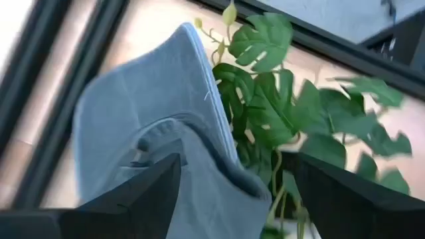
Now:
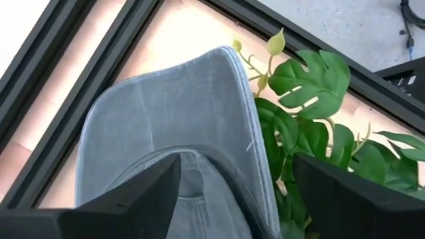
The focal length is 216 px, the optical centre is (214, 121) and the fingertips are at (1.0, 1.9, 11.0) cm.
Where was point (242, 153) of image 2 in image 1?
[205, 106]
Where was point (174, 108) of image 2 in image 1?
[153, 87]
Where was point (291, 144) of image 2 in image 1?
[250, 96]
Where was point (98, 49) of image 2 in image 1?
[79, 46]
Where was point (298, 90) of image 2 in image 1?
[250, 49]
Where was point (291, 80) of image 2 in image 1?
[245, 43]
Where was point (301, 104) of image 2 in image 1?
[253, 60]
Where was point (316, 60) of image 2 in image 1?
[263, 21]
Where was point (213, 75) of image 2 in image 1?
[180, 51]
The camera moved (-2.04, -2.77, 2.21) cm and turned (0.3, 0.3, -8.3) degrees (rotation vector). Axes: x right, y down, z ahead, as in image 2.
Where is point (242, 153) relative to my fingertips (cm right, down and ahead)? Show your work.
In image 1: (205, 106)
Lens distortion: small
Corrected for the turn = (205, 106) rotated by (-0.3, -0.3, 8.3) degrees = (206, 106)
Disparity in y = 106 - 153 = -47 px
Pixels from centre = 106 - 121 = -15 px
Depth = (focal length * move down - pixels from centre * move ahead) / disparity = (216 * (-2.77) - (-15) * 2.21) / (-47) = (-598.32 - (-33.15)) / (-47) = -565.17 / (-47) = 12.0 cm
Right of the camera = (x - centre x) * depth / focal length = (242 - 214) * 12.0 / 216 = 1.6 cm
Down from the camera = (y - centre y) * depth / focal length = (153 - 121) * 12.0 / 216 = 1.8 cm
Offset = (right, down, depth) - fingertips = (1.6, 1.8, 12.0) - (1.0, 1.9, 11.0) = (0.6, -0.1, 1.0) cm
Between the fingers? maybe
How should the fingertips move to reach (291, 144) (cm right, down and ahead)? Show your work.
In image 1: (250, 96)
Lens distortion: small
Corrected for the turn = (250, 96) rotated by (-0.3, -0.3, 8.3) degrees = (252, 103)
Disparity in y = 103 - 144 = -41 px
Pixels from centre = 103 - 121 = -18 px
Depth = (focal length * move down - pixels from centre * move ahead) / disparity = (216 * (-2.77) - (-18) * 2.21) / (-41) = (-598.32 - (-39.78)) / (-41) = -558.54 / (-41) = 13.6 cm
Right of the camera = (x - centre x) * depth / focal length = (291 - 214) * 13.6 / 216 = 4.8 cm
Down from the camera = (y - centre y) * depth / focal length = (144 - 121) * 13.6 / 216 = 1.4 cm
Offset = (right, down, depth) - fingertips = (4.8, 1.4, 13.6) - (1.0, 1.9, 11.0) = (3.8, -0.5, 2.6) cm
Between the fingers? no
